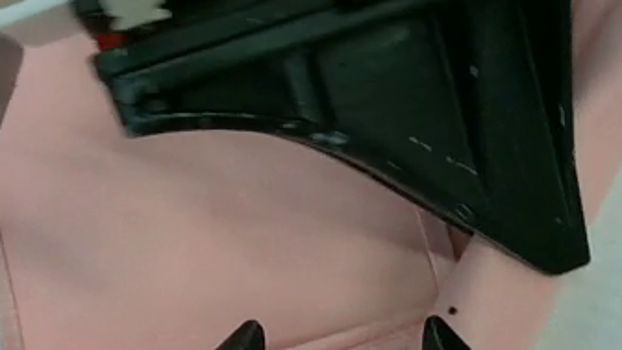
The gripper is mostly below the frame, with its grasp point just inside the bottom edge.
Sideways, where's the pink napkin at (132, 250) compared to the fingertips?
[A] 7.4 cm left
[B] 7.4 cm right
A
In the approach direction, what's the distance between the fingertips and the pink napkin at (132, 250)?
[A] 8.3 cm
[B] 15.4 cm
A
